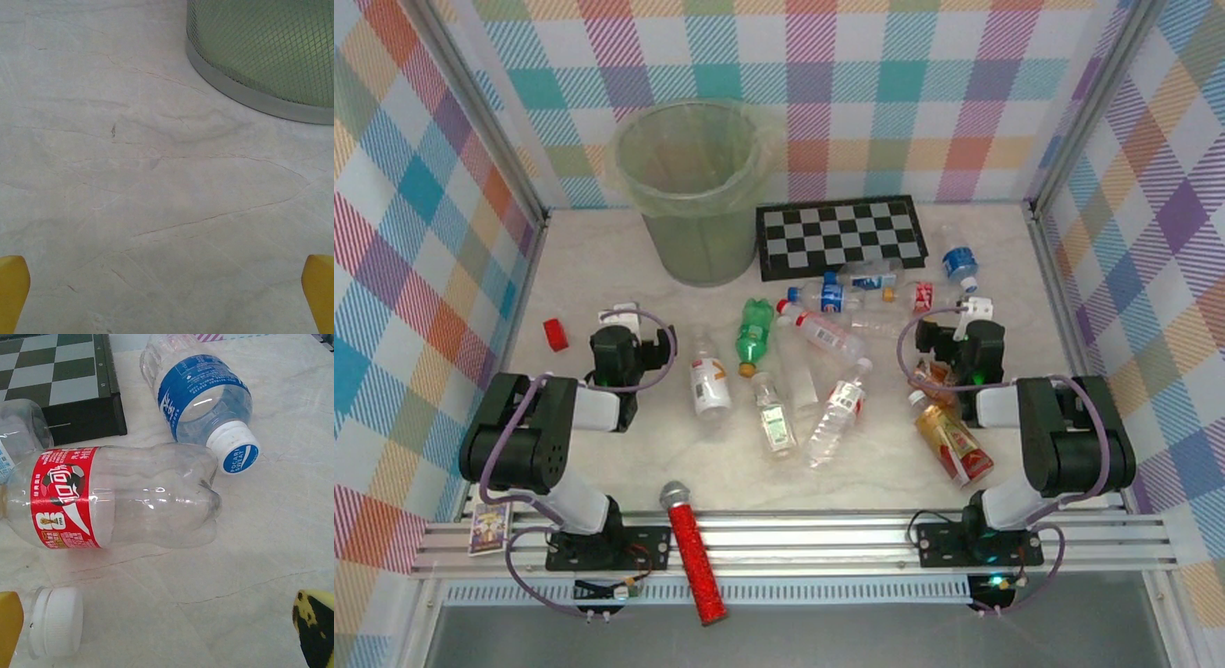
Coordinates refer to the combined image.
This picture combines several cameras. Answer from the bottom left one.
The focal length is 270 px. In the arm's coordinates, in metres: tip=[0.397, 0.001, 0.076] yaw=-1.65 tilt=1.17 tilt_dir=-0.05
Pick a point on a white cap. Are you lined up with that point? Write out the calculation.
White cap: pixel (57, 620)
Going straight down, the gripper lands at: (163, 649)
Error right in the picture: about -0.047 m
Error up in the picture: about 0.005 m
Picture right, in the arm's axes = (cos(yaw), sin(yaw)) = (cos(-1.65), sin(-1.65)) = (-0.079, -0.997)
Picture up, in the arm's axes = (-sin(yaw), cos(yaw)) = (0.997, -0.079)
Move = error right * picture right + error up * picture up = -0.047 * (-0.079, -0.997) + 0.005 * (0.997, -0.079) = (0.009, 0.046) m
Target = tip + move = (0.397, 0.001) + (0.009, 0.046) = (0.406, 0.047) m
Distance to move = sqrt(0.009^2 + 0.046^2) = 0.047 m
Lined up (within 0.02 m)? 0.047 >= 0.02, so no
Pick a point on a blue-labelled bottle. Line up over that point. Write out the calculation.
Blue-labelled bottle: pixel (204, 403)
Going straight down, the gripper lands at: (163, 649)
Error right in the picture: about 0.034 m
Error up in the picture: about 0.137 m
Picture right, in the arm's axes = (cos(yaw), sin(yaw)) = (cos(-1.65), sin(-1.65)) = (-0.079, -0.997)
Picture up, in the arm's axes = (-sin(yaw), cos(yaw)) = (0.997, -0.079)
Move = error right * picture right + error up * picture up = 0.034 * (-0.079, -0.997) + 0.137 * (0.997, -0.079) = (0.134, -0.045) m
Target = tip + move = (0.397, 0.001) + (0.134, -0.045) = (0.531, -0.044) m
Distance to move = sqrt(0.134^2 + (-0.045)^2) = 0.141 m
Lined up before moving (within 0.02 m)? 0.141 >= 0.02, so no
